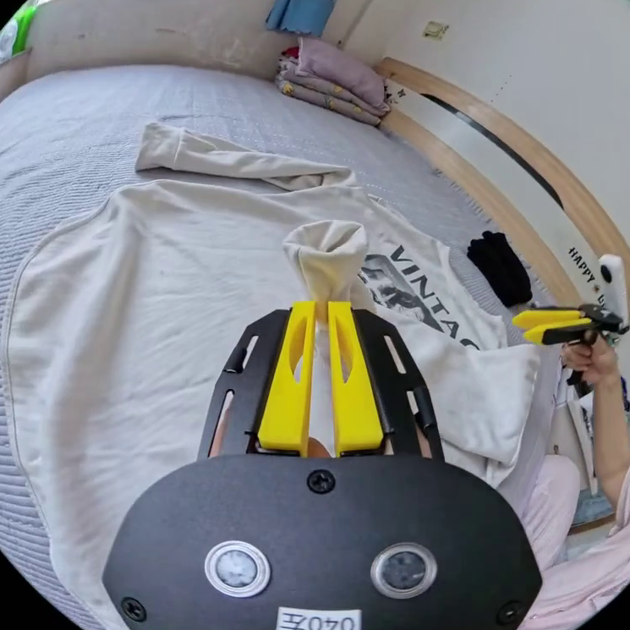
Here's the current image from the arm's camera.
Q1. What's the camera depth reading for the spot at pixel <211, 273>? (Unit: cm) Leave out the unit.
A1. 22.5

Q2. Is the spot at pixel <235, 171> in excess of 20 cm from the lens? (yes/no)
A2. Yes

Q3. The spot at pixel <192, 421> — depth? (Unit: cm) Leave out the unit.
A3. 15.3

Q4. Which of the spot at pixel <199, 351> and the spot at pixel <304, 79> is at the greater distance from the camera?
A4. spot at pixel <304, 79>

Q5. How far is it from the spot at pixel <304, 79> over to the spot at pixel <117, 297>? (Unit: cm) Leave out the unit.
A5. 132.0

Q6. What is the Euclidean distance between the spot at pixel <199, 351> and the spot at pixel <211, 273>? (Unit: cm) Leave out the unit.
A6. 8.3

